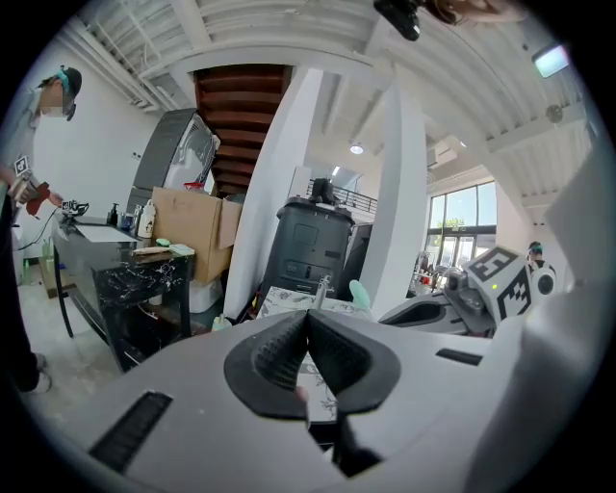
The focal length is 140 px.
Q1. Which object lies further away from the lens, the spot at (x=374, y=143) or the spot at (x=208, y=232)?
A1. The spot at (x=374, y=143).

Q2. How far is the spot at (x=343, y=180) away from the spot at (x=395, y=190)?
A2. 221.4 in.

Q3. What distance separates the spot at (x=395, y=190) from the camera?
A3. 28.5 in.

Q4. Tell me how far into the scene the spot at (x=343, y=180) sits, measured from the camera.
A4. 225.7 in.

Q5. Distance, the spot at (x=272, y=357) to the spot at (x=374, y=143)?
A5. 274.6 in.

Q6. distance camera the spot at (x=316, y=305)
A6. 23.6 in.

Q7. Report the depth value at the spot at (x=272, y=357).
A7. 2.7 in.

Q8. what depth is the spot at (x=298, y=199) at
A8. 36.3 in.

